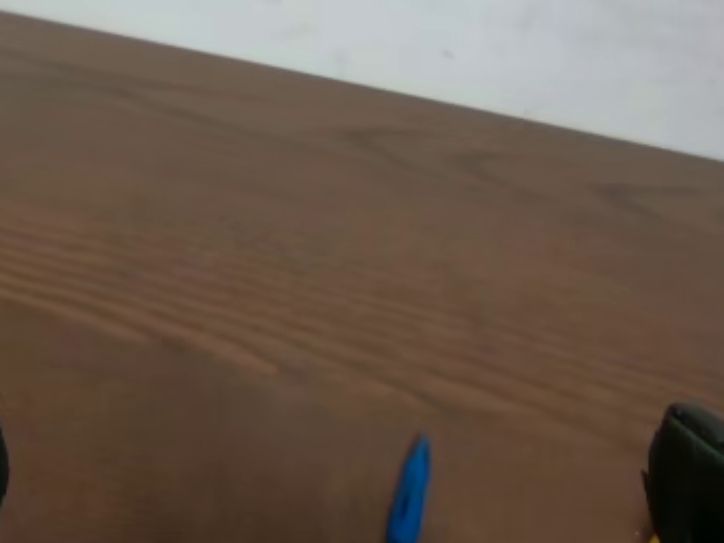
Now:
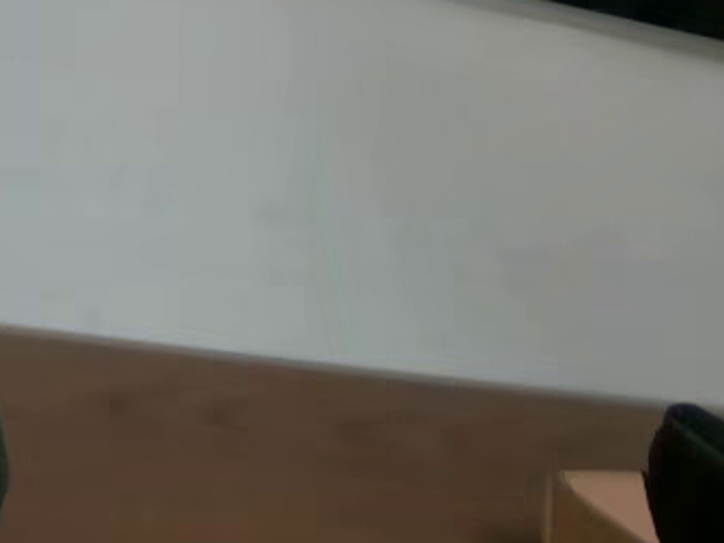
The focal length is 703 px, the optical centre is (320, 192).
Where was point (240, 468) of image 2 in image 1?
[492, 214]
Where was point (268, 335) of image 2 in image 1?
[521, 92]
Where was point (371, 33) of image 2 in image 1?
out of view
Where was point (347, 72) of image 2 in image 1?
out of view
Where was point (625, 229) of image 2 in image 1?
out of view
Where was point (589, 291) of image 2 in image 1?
out of view
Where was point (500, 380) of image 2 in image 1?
out of view
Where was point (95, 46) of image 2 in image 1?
out of view
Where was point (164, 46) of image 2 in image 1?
out of view
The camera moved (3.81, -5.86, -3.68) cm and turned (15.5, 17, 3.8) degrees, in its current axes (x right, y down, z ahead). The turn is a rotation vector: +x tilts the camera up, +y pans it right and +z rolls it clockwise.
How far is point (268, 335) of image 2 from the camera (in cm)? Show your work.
Same point in image 1: (521, 92)
Lens distortion: small
Corrected for the turn = (521, 92) rotated by (-15.5, -17, -3.8) degrees = (305, 279)
Disparity in y = 279 - 335 = -56 px
Pixels from centre = 279 - 192 = 87 px
Depth = (focal length * move down - pixels from centre * move ahead) / disparity = (703 * (-5.86) - 87 * (-3.68)) / (-56) = (-4119.58 - (-320.16)) / (-56) = -3799.42 / (-56) = 67.8 cm
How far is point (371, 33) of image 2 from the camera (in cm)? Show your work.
Same point in image 1: out of view, so can't triangulate
Estimated depth: about 61.7 cm
